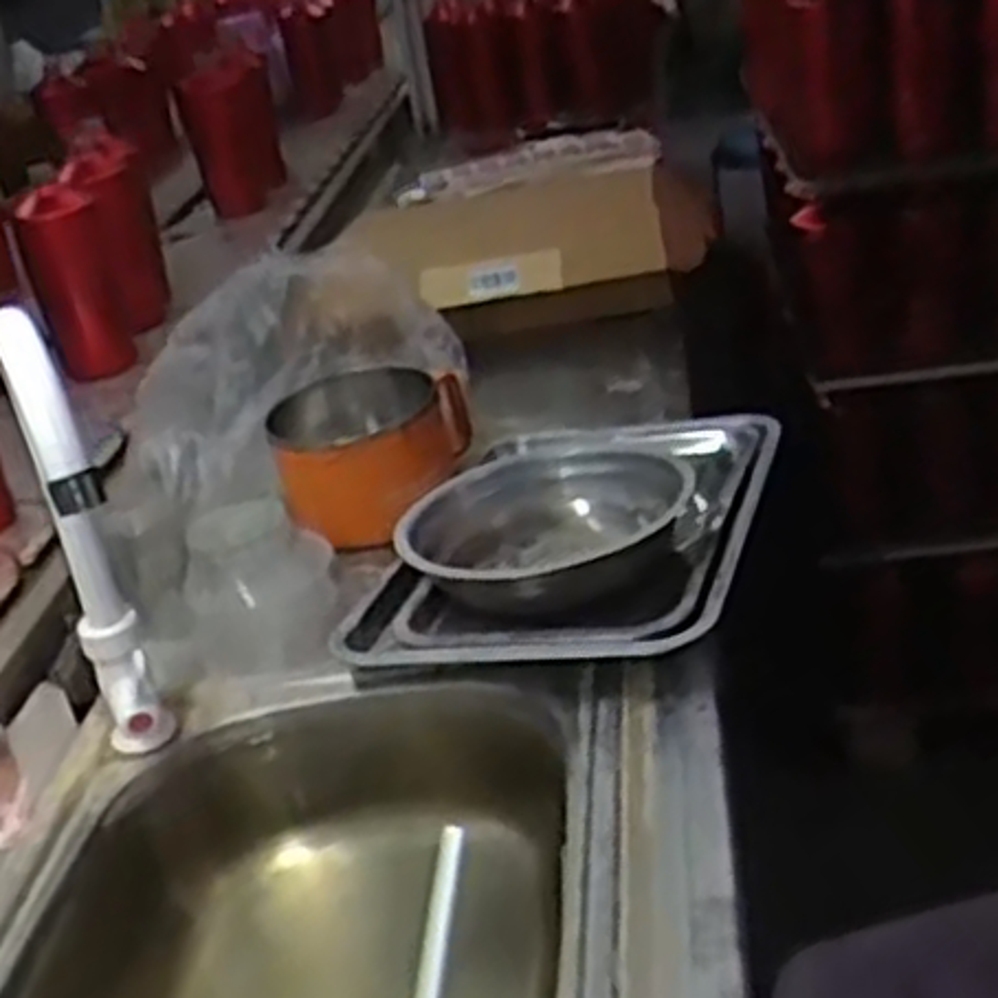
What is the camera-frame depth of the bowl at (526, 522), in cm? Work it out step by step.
Opposite edges: (393, 537), (686, 510)
Real size across the line of sight ≈ 20.4 cm
Size in pixels = √((686 − 393)² + (537 − 510)²) = 294 px
Focal length ≈ 1360 px
Distance from the camera = focal length × real size ÷ size in pixels = 1360 × 20.4 ÷ 294 = 94.4 cm
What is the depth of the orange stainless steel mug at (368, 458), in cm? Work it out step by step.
Opposite edges: (267, 439), (472, 439)
Real size across the line of sight ≈ 16.1 cm
Size in pixels = 472 − 267 = 205 px
Distance from the camera = focal length × real size ÷ size in pixels = 1360 × 16.1 ÷ 205 = 106.8 cm
